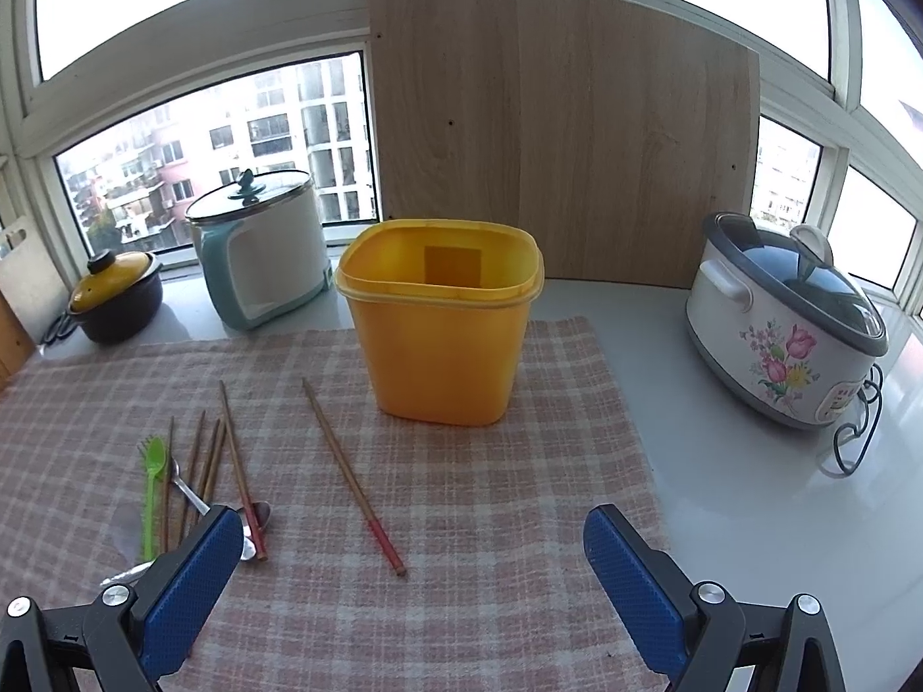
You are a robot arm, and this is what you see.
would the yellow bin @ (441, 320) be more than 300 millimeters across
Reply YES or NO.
NO
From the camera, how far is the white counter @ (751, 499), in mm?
Approximately 260 millimeters
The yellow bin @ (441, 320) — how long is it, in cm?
Approximately 17.3 centimeters
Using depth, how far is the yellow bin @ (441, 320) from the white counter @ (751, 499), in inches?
Approximately 12.5 inches
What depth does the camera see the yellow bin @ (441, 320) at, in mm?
Approximately 257 millimeters
